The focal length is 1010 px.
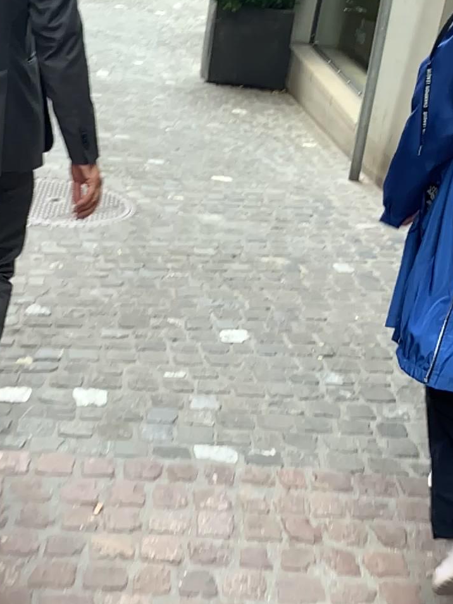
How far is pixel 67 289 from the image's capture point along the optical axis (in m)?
3.55

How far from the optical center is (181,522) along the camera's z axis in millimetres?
2324

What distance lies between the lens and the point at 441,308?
194 centimetres

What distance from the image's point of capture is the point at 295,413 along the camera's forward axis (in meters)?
2.89

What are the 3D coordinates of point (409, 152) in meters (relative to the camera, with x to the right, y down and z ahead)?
(0.36, -0.30, 2.01)

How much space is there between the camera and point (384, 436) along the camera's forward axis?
2820 mm

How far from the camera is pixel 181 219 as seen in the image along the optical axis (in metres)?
4.43

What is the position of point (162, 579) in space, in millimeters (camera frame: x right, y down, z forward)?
(-136, 585, 2112)

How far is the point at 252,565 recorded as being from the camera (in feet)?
7.20

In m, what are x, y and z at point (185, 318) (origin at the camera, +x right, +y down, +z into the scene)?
(-0.14, 0.06, 3.42)

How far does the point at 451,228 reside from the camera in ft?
6.44

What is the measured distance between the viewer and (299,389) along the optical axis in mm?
3022
